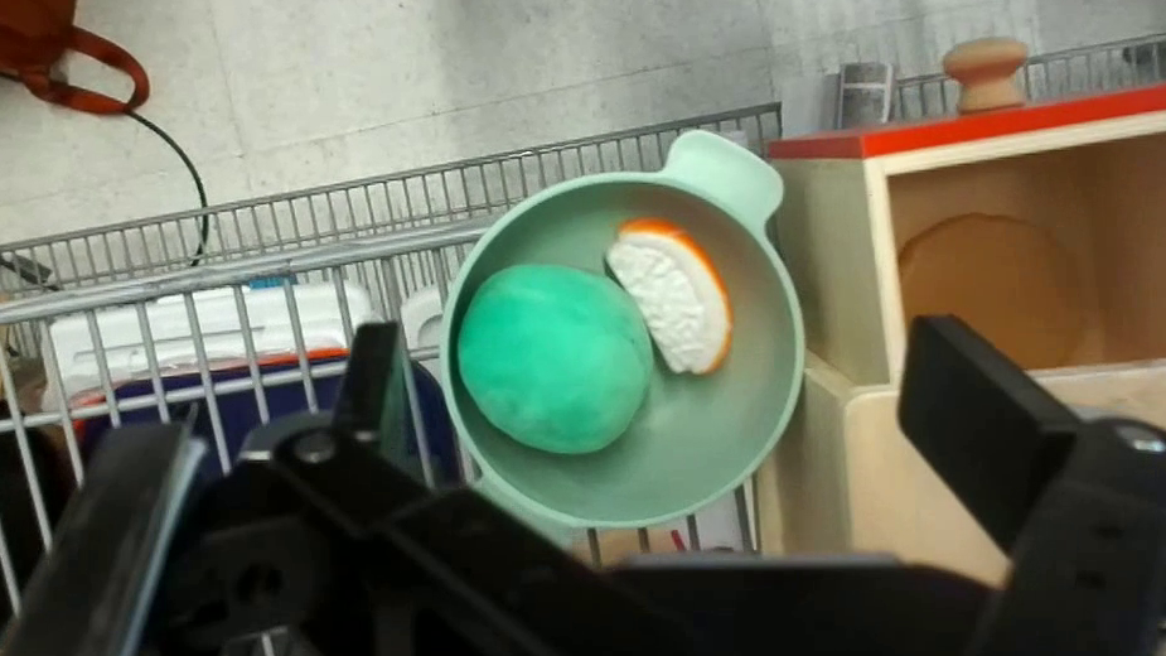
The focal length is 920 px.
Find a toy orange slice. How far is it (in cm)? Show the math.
Position in the image: (675, 294)
Opposite edges: (634, 221), (720, 365)
Span in the image = √((720 - 634)² + (365 - 221)²) = 168 px
Physical span ≈ 5.7 cm
Distance = focal length · physical span / span in the image = 920 · 5.7 / 168 = 31.2 cm
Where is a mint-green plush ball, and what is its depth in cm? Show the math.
Position in the image: (556, 358)
Opposite edges: (457, 335), (649, 383)
Span in the image = √((649 - 457)² + (383 - 335)²) = 198 px
Physical span ≈ 6.4 cm
Distance = focal length · physical span / span in the image = 920 · 6.4 / 198 = 29.7 cm
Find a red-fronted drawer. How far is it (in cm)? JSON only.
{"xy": [1046, 114], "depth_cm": 24.5}
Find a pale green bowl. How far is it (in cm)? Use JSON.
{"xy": [744, 459], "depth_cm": 30.7}
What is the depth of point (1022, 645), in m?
0.073
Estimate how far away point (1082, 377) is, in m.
0.239
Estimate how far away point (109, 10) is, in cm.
104.2
